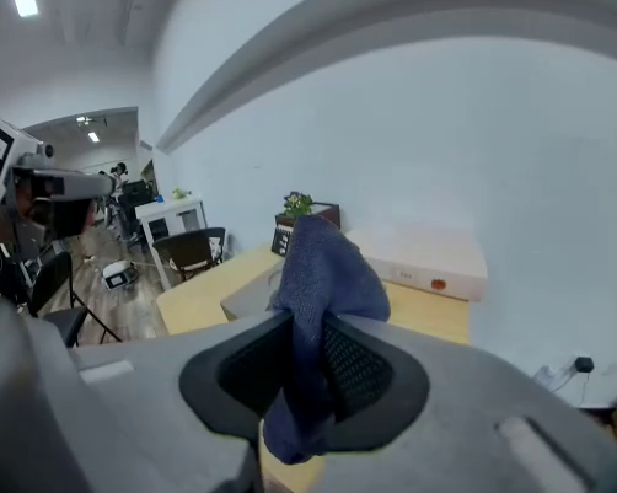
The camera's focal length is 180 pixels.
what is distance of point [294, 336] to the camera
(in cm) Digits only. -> 9.9
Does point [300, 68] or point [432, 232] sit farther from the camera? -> point [300, 68]
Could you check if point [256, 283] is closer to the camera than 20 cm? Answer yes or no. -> no
